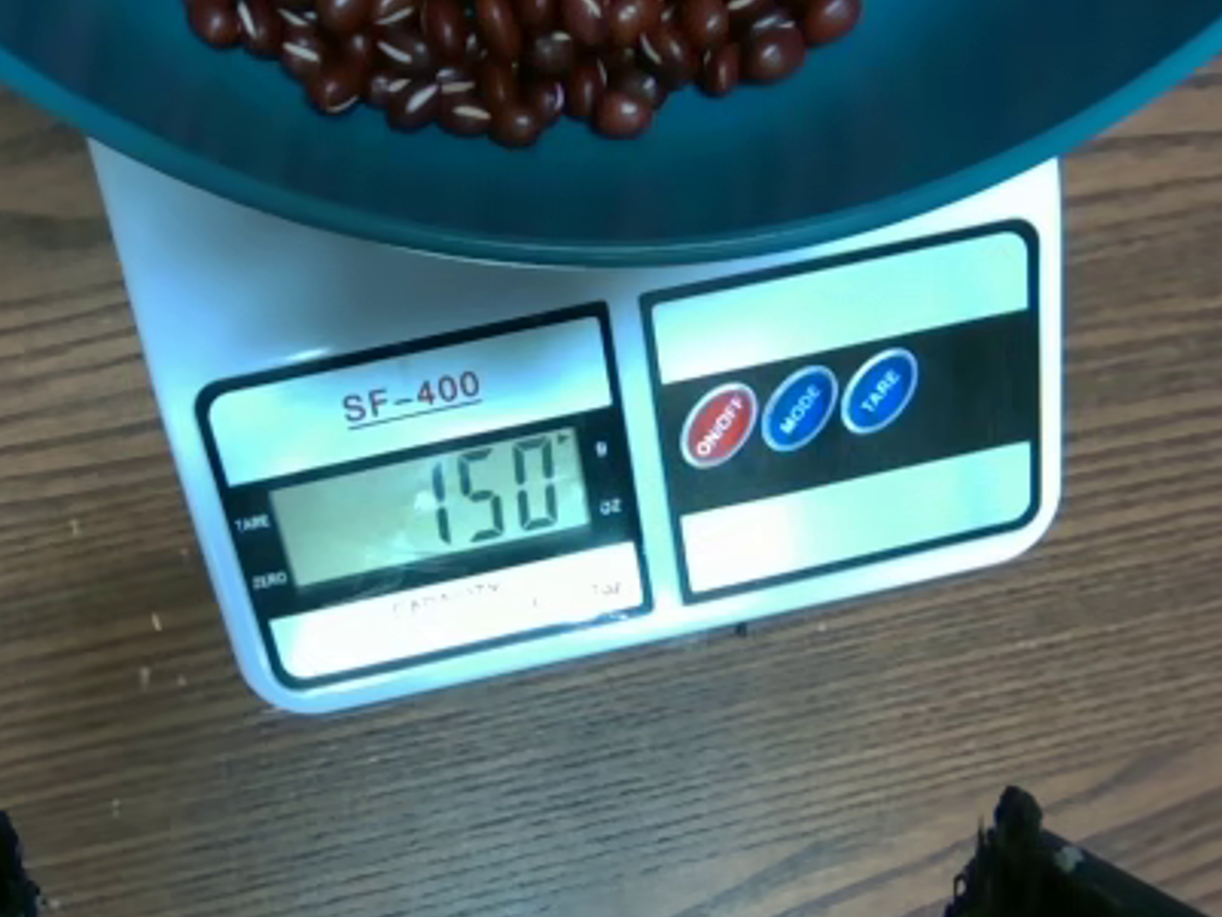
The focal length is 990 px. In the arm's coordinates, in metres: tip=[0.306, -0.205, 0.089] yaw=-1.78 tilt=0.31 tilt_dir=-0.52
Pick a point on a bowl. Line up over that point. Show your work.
Bowl: pixel (912, 138)
Spot straight below the gripper: (468, 631)
Offset right in the picture ≈ 0.041 m
Offset up in the picture ≈ 0.070 m
Picture right, in the arm's axes = (cos(yaw), sin(yaw)) = (cos(-1.78), sin(-1.78)) = (-0.208, -0.978)
Picture up, in the arm's axes = (-sin(yaw), cos(yaw)) = (0.978, -0.208)
Move = offset right · picture right + offset up · picture up = 0.041 · (-0.208, -0.978) + 0.070 · (0.978, -0.208) = (0.060, -0.055) m
New position = tip + move = (0.306, -0.205) + (0.060, -0.055) = (0.366, -0.260) m
Length of the move = √(0.060² + (-0.055)²) = 0.081 m
Already lined up (within 0.02 m)? 0.081 ≥ 0.02, so no
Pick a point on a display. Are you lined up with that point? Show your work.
Display: pixel (510, 504)
Spot straight below the gripper: (468, 631)
Offset right in the picture ≈ 0.007 m
Offset up in the picture ≈ 0.023 m
Picture right, in the arm's axes = (cos(yaw), sin(yaw)) = (cos(-1.78), sin(-1.78)) = (-0.208, -0.978)
Picture up, in the arm's axes = (-sin(yaw), cos(yaw)) = (0.978, -0.208)
Move = offset right · picture right + offset up · picture up = 0.007 · (-0.208, -0.978) + 0.023 · (0.978, -0.208) = (0.021, -0.012) m
New position = tip + move = (0.306, -0.205) + (0.021, -0.012) = (0.327, -0.217) m
Length of the move = √(0.021² + (-0.012)²) = 0.024 m
Lined up (within 0.02 m)? 0.024 ≥ 0.02, so no
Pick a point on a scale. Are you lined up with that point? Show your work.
Scale: pixel (876, 534)
Spot straight below the gripper: (468, 631)
Offset right in the picture ≈ 0.075 m
Offset up in the picture ≈ 0.017 m
Picture right, in the arm's axes = (cos(yaw), sin(yaw)) = (cos(-1.78), sin(-1.78)) = (-0.208, -0.978)
Picture up, in the arm's axes = (-sin(yaw), cos(yaw)) = (0.978, -0.208)
Move = offset right · picture right + offset up · picture up = 0.075 · (-0.208, -0.978) + 0.017 · (0.978, -0.208) = (0.001, -0.077) m
New position = tip + move = (0.306, -0.205) + (0.001, -0.077) = (0.307, -0.282) m
Length of the move = √(0.001² + (-0.077)²) = 0.077 m
Lined up (within 0.02 m)? 0.077 ≥ 0.02, so no
